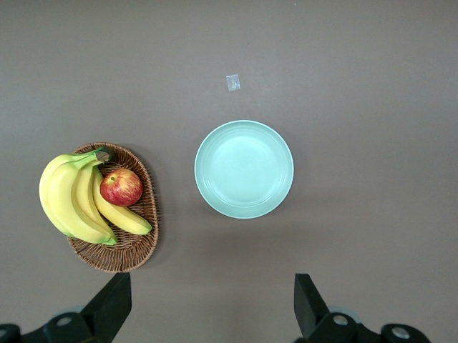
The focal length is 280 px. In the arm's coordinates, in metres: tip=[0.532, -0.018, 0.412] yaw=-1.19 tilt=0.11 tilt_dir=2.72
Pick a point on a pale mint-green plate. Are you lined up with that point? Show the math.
Pale mint-green plate: pixel (244, 167)
Spot straight below the gripper: (241, 172)
Gap right in the image ≈ 0.005 m
Gap up in the image ≈ 0.010 m
Image right, in the arm's axes = (cos(yaw), sin(yaw)) = (cos(-1.19), sin(-1.19)) = (0.372, -0.928)
Image up, in the arm's axes = (-sin(yaw), cos(yaw)) = (0.928, 0.372)
Move = gap right * image right + gap up * image up = 0.005 * (0.372, -0.928) + 0.010 * (0.928, 0.372) = (0.011, -0.001) m
Goal = tip + move = (0.532, -0.018) + (0.011, -0.001) = (0.543, -0.019) m
Length of the move = sqrt(0.011^2 + (-0.001)^2) = 0.011 m
Lined up (within 0.02 m)? 0.011 < 0.02, so yes
